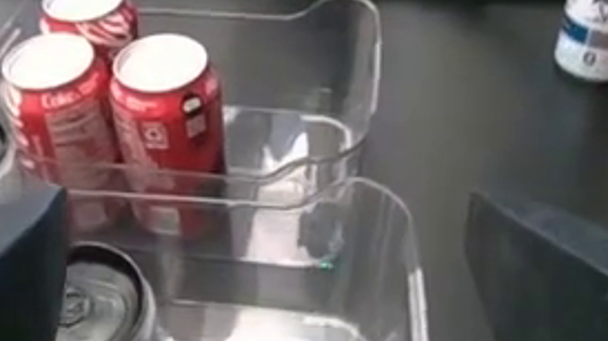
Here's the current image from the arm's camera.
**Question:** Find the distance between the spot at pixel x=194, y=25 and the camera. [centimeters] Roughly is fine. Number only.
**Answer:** 68

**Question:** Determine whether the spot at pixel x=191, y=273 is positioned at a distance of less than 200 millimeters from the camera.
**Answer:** No.

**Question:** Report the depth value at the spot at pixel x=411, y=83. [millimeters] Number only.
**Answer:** 613

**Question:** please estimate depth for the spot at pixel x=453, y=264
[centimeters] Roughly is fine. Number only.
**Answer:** 48

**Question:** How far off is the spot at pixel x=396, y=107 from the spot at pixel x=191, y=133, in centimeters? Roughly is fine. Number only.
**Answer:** 23

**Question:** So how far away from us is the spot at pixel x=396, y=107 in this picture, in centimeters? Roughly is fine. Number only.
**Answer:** 59

